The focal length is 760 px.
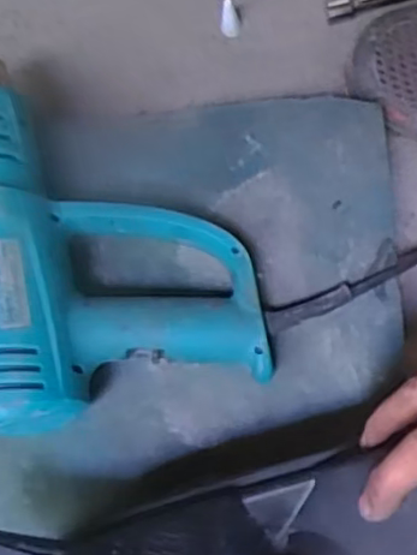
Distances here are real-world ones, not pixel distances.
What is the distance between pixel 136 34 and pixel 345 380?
30.9 cm

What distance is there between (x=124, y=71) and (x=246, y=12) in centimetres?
10.3

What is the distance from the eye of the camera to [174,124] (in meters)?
0.539

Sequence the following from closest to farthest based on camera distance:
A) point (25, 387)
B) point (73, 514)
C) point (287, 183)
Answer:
point (25, 387) → point (73, 514) → point (287, 183)

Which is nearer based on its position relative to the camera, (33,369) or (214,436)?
(33,369)

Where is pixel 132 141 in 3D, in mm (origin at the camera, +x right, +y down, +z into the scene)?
(-52, -94, 538)

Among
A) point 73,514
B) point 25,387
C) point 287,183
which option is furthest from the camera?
point 287,183

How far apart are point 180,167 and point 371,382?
19.5 cm

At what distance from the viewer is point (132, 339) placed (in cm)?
45.6

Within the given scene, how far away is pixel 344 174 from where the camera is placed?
1.673 ft

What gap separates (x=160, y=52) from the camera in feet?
1.928

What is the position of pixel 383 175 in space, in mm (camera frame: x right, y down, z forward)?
(118, -68, 509)

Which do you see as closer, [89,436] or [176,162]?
[89,436]

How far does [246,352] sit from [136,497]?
116mm

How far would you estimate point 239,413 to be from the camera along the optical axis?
477mm

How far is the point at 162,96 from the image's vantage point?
57.9cm

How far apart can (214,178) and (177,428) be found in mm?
170

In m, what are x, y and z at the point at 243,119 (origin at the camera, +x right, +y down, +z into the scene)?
(0.024, -0.108, 0.527)

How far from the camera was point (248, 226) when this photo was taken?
0.510 metres

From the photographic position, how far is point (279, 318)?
0.474 meters

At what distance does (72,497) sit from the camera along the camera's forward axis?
468 millimetres

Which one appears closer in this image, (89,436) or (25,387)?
(25,387)

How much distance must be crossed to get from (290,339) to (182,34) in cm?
25.9
